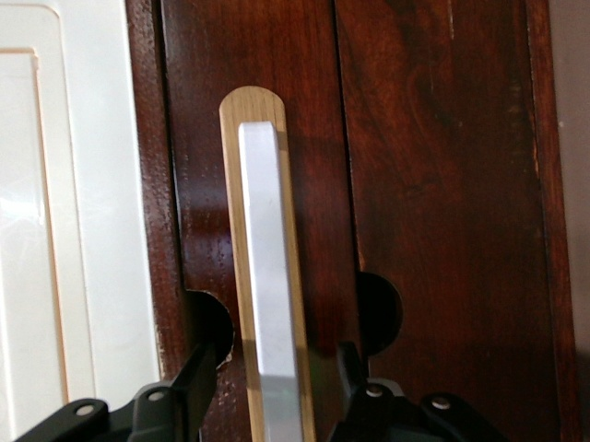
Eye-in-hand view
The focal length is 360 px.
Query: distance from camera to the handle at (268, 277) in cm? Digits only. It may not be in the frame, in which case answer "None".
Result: 13.5
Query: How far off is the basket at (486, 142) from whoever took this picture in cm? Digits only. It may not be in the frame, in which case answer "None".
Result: None
